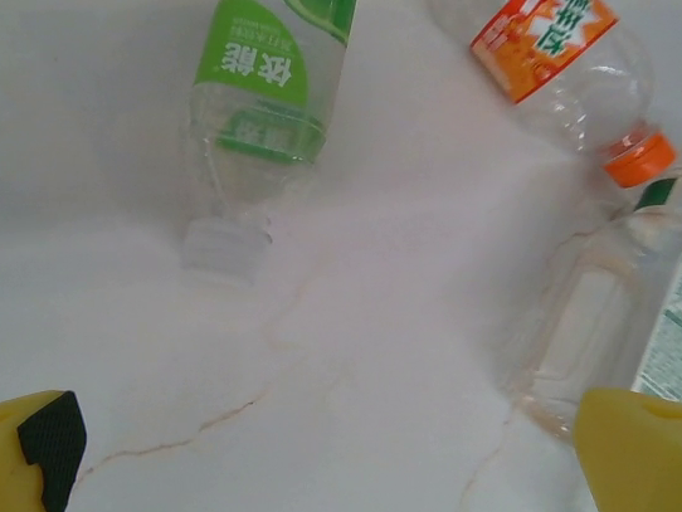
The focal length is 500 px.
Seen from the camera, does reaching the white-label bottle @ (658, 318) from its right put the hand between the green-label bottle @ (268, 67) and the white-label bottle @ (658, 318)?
No
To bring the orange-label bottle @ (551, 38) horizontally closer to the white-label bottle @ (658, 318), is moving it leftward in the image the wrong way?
Yes
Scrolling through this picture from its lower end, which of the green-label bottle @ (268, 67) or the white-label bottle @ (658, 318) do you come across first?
The white-label bottle
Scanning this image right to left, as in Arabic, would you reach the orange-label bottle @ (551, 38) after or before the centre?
Before
